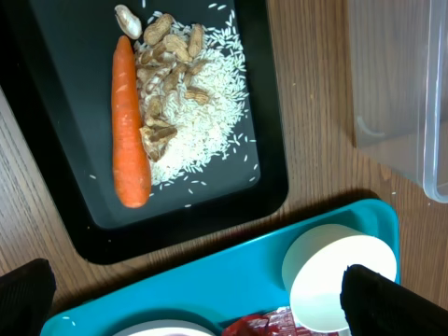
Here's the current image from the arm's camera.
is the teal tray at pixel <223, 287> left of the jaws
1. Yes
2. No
2.

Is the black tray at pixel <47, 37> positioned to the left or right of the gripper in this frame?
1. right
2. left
2.

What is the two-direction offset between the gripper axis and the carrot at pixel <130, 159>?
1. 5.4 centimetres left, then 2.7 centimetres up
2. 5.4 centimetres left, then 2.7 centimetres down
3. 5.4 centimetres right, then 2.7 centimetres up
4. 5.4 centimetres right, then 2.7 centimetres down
2.

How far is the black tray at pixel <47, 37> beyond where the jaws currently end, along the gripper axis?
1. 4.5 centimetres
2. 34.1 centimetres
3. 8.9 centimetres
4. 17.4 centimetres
4.

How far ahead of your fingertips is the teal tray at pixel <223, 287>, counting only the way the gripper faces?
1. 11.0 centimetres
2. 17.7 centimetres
2.

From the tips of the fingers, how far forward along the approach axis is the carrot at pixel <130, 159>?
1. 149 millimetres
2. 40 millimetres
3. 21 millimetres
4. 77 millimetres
1.

